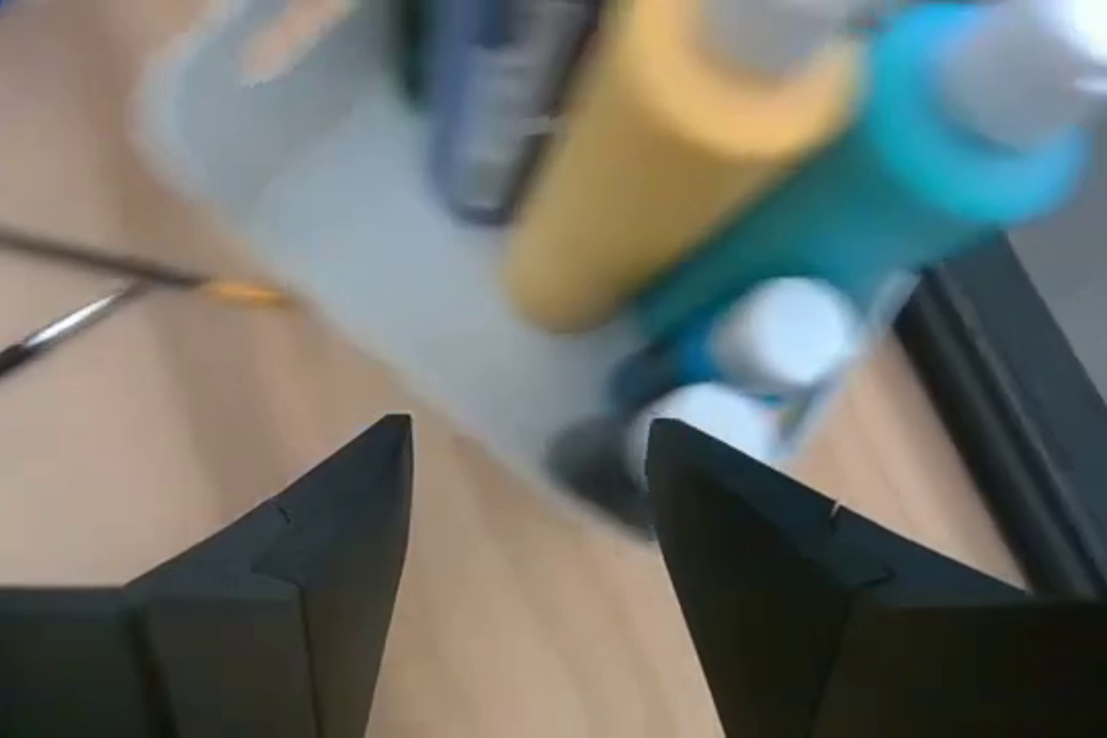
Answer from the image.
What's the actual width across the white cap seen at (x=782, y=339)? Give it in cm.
approximately 3.4 centimeters
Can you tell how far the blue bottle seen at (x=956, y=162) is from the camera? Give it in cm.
approximately 13.5 centimeters
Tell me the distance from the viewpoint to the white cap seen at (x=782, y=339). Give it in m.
approximately 0.159 meters
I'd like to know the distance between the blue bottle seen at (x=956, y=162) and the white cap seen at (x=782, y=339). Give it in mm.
approximately 49 millimeters
